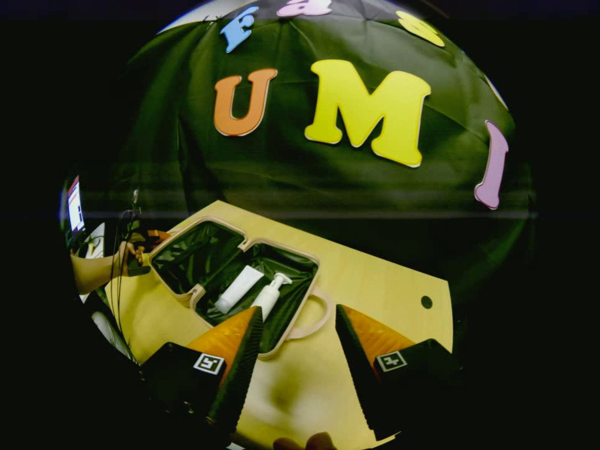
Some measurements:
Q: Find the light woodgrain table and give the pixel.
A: x=379, y=281
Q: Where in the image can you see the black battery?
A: I can't spot any black battery.
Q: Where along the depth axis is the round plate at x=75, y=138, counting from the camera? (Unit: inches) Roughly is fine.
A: I can't see the round plate here.
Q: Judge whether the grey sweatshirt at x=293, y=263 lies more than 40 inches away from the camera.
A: There isn't a grey sweatshirt in this view.
